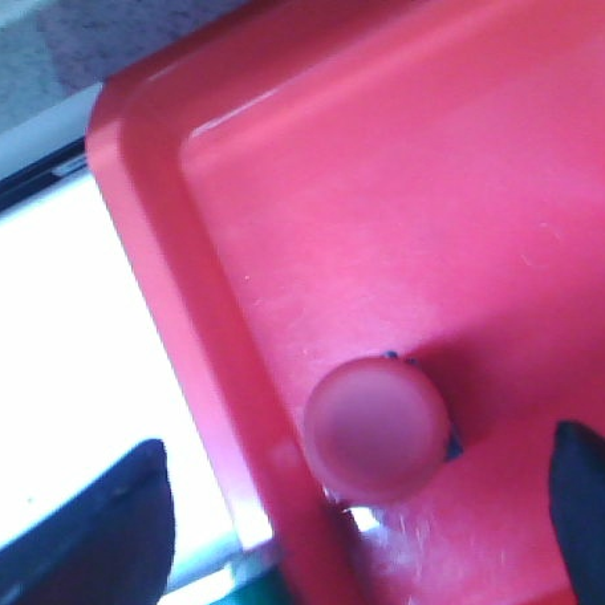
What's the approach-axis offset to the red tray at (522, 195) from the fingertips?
About 5.7in
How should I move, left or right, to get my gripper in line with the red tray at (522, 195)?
Right
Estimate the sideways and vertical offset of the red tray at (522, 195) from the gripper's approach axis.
Right by 2.3in, then up by 0.9in
